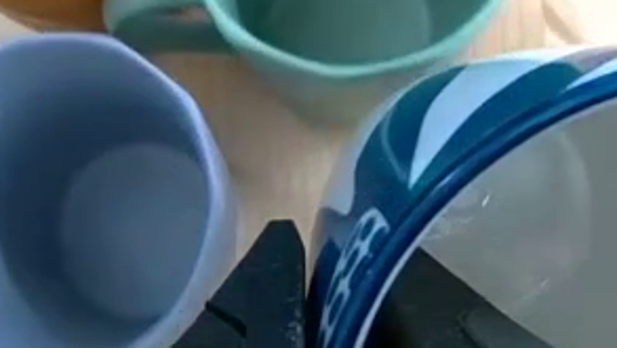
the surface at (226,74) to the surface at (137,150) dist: 48 mm
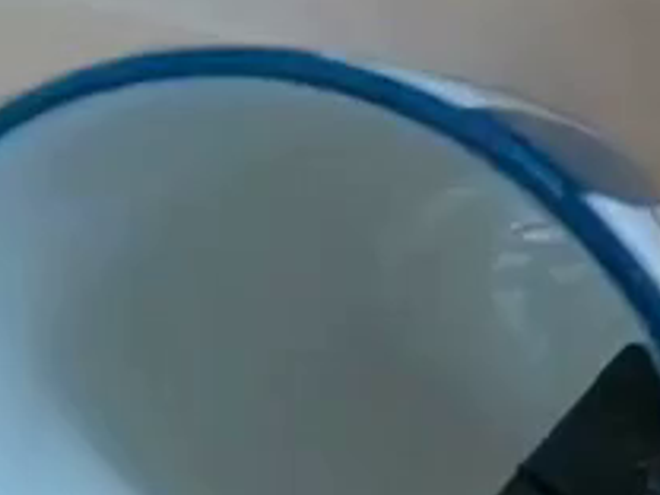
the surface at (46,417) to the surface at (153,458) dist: 13 mm
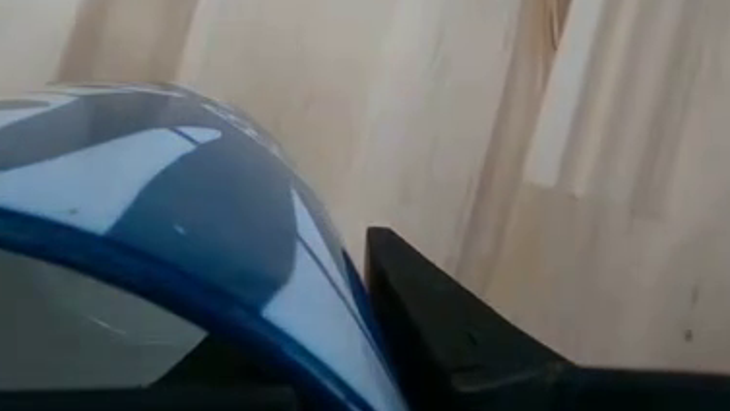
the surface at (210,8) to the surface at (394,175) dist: 64 mm
